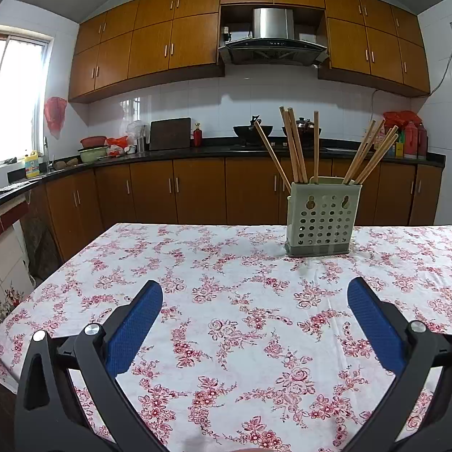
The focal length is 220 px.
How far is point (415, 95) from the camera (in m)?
1.596
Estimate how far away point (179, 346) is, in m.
0.207
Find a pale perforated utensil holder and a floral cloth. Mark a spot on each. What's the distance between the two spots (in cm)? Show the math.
Pale perforated utensil holder: pixel (323, 209), depth ≈ 37.5 cm
Floral cloth: pixel (256, 353), depth ≈ 20.6 cm
Offset across the image ≈ 19.6 cm
Depth offset = 37.5 - 20.6 = 16.9 cm
Total distance = √(offset across the image² + depth offset²) = √(19.6² + 16.9²) = 25.9 cm
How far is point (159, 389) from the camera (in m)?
0.150
